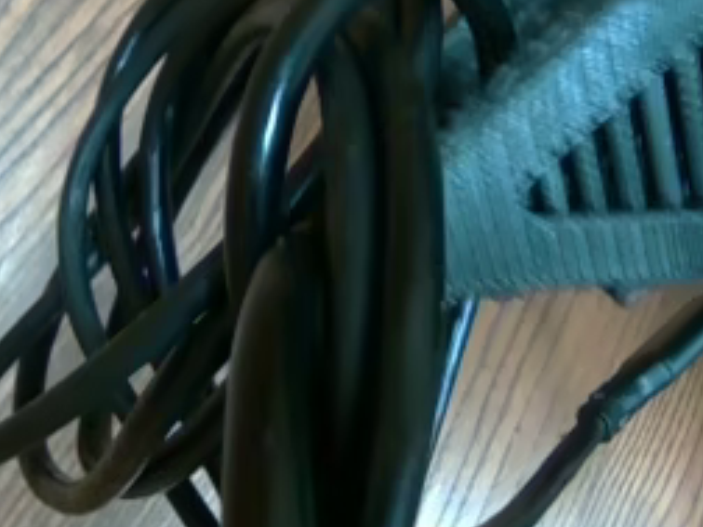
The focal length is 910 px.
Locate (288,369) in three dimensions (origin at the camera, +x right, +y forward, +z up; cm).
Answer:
(-0.6, 7.8, -0.9)

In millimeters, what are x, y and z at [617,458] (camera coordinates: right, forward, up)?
(107, 376, -79)

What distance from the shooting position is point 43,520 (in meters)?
0.284

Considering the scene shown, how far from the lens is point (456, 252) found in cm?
10.6

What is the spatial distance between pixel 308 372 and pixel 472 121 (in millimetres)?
38

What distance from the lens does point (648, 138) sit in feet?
0.353

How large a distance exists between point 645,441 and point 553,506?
52 mm

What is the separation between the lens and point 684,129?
108mm

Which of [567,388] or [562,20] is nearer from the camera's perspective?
[562,20]

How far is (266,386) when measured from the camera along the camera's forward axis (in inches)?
3.02

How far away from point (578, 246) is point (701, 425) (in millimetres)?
317

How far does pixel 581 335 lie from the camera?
14.75 inches

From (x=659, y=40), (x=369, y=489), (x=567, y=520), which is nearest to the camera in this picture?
(x=369, y=489)

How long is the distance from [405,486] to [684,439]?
34.5 centimetres

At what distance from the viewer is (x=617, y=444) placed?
1.235 feet

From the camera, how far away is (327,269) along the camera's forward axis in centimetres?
8.5

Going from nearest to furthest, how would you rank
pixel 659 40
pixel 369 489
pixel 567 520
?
pixel 369 489 < pixel 659 40 < pixel 567 520

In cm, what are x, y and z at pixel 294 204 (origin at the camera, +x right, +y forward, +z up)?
(-0.6, 8.9, 0.6)

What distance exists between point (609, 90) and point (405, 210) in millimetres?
33

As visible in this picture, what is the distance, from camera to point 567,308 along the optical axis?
373 mm

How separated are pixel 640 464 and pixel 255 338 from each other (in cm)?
33.5

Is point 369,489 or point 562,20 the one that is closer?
point 369,489

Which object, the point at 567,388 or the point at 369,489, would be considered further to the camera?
the point at 567,388
